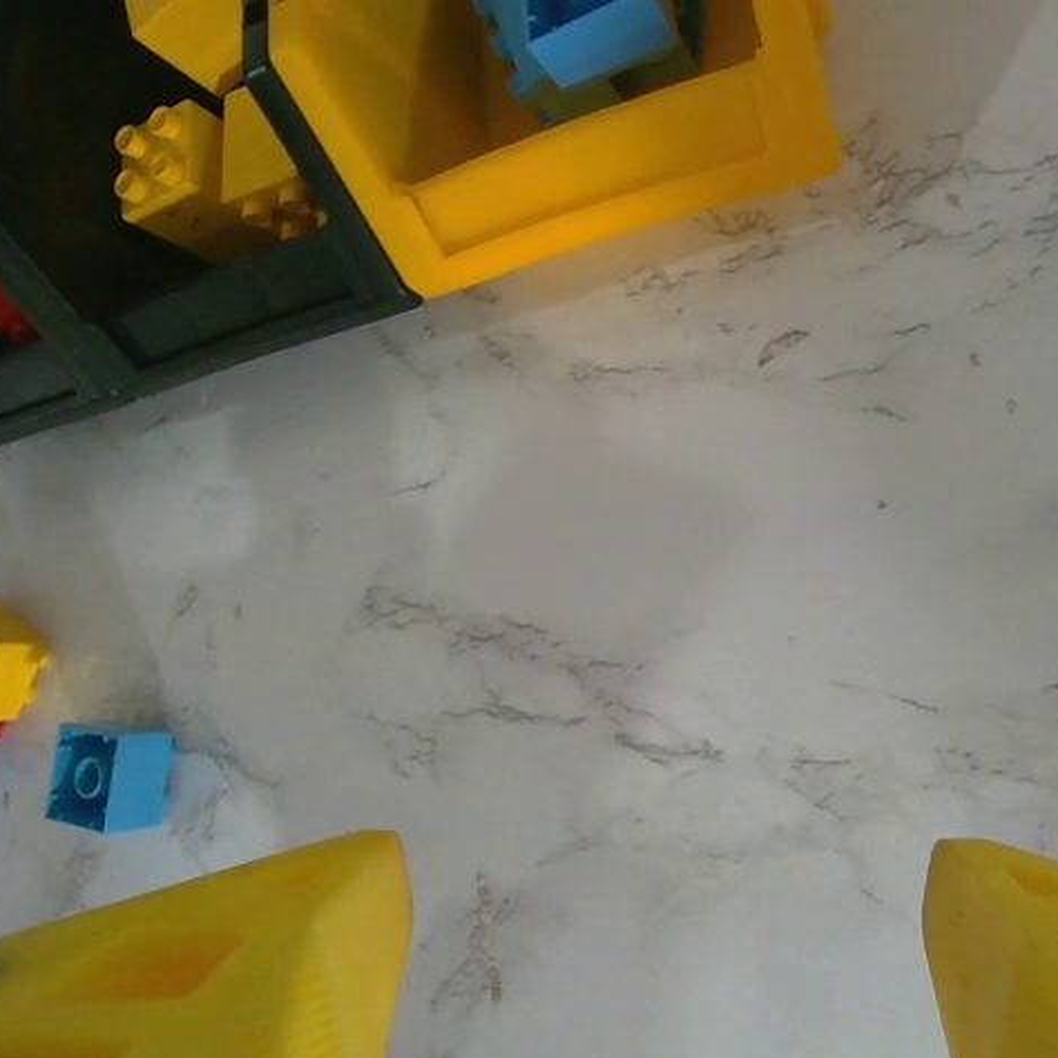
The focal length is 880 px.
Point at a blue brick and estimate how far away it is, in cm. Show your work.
Location: (110, 771)
Edges: (55, 769), (165, 787)
Size in pixels = sqrt((165 - 55)**2 + (787 - 769)**2) = 111 px
Physical size ~ 3.8 cm
Distance = focal length * physical size / size in pixels = 880 * 3.8 / 111 = 30.1 cm
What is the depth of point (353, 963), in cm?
7.9
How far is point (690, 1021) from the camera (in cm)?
21.4
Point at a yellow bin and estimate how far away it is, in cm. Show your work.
Location: (472, 195)
Edges: (324, 148), (840, 148)
Size in pixels = 840 - 324 = 516 px
Physical size ~ 12.6 cm
Distance = focal length * physical size / size in pixels = 880 * 12.6 / 516 = 21.5 cm
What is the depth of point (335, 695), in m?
0.274
